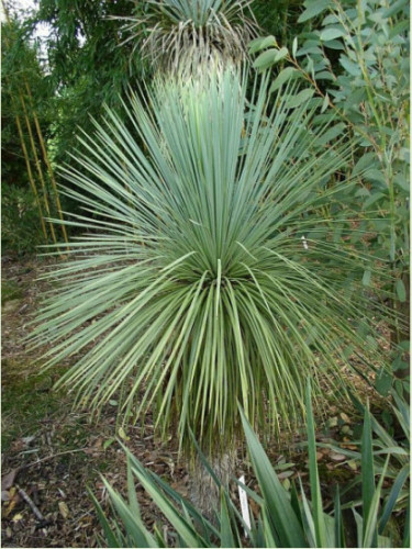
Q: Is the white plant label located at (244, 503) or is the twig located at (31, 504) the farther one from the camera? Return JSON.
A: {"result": "twig"}
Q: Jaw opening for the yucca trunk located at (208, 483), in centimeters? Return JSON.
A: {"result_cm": 11}
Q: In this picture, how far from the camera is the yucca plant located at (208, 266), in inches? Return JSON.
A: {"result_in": 69}
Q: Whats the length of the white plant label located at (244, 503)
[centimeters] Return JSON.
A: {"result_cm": 14}
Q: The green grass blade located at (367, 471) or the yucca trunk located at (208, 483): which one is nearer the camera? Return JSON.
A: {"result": "green grass blade"}
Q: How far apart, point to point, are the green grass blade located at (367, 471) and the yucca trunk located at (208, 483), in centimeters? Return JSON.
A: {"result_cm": 53}
